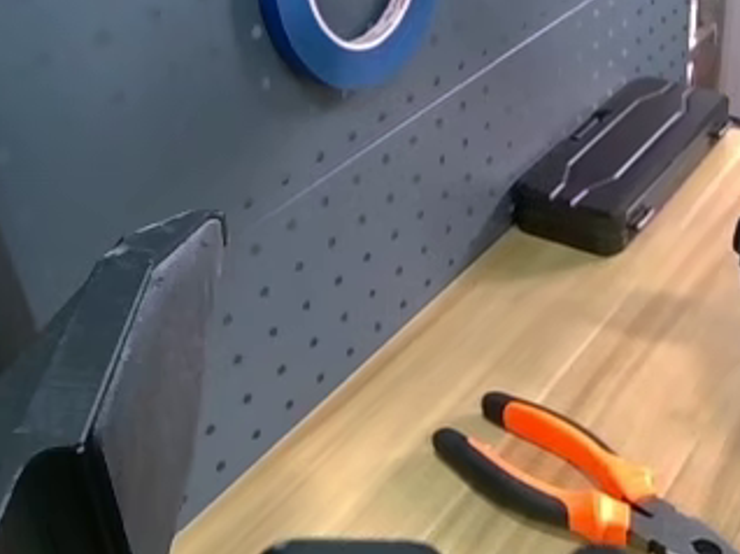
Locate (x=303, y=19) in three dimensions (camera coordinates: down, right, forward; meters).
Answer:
(-0.111, -0.029, 0.390)

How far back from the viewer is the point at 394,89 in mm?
475

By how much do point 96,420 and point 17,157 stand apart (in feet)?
0.848

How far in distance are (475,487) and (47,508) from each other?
0.370m

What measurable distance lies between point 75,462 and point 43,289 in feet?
0.906

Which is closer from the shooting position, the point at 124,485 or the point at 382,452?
the point at 124,485

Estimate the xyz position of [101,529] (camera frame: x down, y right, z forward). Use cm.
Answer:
(2.4, -2.5, 9.1)

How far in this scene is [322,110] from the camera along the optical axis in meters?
0.436

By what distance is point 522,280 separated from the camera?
1.867 feet

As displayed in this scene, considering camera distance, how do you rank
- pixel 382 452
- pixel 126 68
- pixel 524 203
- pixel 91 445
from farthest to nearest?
pixel 524 203, pixel 382 452, pixel 126 68, pixel 91 445

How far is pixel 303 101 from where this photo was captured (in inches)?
16.68

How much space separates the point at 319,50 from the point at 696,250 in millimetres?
298

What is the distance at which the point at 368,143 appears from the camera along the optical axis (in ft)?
1.543

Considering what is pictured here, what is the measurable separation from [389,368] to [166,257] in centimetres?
41.2

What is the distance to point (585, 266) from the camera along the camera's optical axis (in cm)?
57.3

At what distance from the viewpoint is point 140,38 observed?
1.131 feet

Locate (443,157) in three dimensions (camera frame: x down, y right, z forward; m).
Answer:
(-0.070, 0.042, 0.529)

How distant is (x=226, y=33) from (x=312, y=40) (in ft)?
0.132

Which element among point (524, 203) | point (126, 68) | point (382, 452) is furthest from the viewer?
point (524, 203)

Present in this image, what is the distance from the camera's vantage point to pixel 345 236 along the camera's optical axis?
1.561ft

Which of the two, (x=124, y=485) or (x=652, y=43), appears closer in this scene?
(x=124, y=485)

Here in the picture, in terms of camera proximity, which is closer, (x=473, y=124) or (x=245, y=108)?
(x=245, y=108)

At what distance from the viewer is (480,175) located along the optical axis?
0.567 meters
